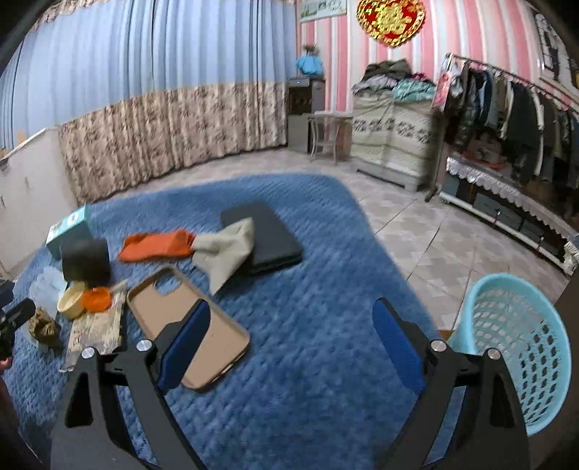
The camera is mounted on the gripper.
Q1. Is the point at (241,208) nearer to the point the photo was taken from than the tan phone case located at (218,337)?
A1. no

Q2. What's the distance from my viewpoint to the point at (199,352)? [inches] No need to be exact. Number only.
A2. 7

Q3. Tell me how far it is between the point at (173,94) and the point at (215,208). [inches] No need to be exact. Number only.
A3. 91

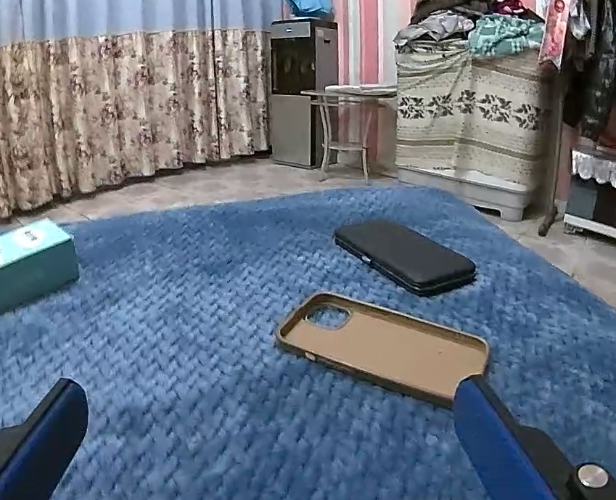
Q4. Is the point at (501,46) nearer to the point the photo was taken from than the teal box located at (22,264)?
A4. no

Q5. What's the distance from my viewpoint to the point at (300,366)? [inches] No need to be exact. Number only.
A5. 12

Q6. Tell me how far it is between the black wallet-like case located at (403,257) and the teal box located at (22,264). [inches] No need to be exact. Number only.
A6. 15

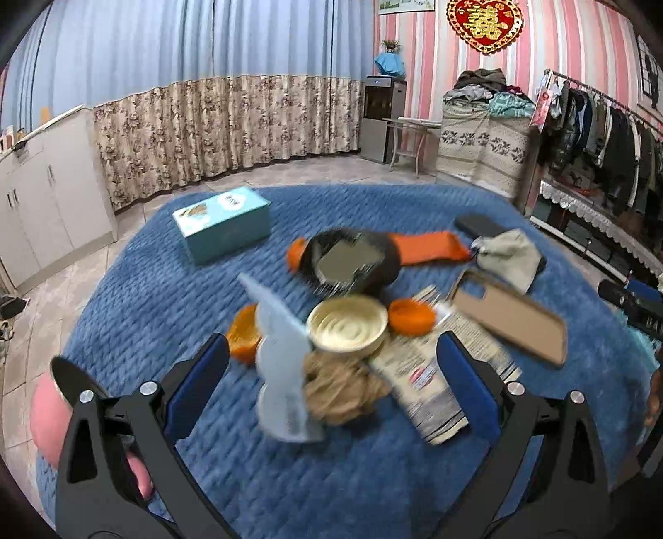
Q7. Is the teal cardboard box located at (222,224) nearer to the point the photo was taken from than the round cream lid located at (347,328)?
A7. no

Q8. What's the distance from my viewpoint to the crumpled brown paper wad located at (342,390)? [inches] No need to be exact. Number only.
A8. 5

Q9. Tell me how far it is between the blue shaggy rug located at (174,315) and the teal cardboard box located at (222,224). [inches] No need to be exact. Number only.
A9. 5

